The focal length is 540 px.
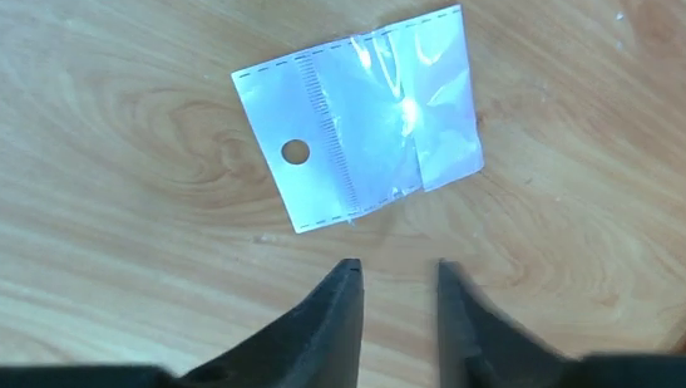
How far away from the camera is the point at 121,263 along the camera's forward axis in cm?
16.1

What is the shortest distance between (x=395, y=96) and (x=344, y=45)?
0.066 ft

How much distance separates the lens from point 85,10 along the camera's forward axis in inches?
5.27

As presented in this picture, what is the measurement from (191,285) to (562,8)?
0.460ft

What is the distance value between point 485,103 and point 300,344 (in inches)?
4.19

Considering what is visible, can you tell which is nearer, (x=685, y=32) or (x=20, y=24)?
(x=20, y=24)

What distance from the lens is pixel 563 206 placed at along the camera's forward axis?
18.6 cm

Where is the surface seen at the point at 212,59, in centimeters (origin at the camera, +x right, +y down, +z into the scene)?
(-3.3, -3.5, 14.4)

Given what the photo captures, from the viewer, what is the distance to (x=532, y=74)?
0.164m

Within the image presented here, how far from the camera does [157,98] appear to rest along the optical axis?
5.71 inches

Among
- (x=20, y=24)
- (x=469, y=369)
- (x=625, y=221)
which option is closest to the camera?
(x=469, y=369)

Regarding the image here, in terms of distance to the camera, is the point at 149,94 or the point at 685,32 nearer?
the point at 149,94

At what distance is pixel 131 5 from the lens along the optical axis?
135 mm

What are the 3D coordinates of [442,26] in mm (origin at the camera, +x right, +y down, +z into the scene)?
(28, -47, 150)

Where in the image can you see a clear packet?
[363,132]

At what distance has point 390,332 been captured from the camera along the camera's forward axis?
0.630 ft

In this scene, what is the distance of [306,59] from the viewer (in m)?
0.147
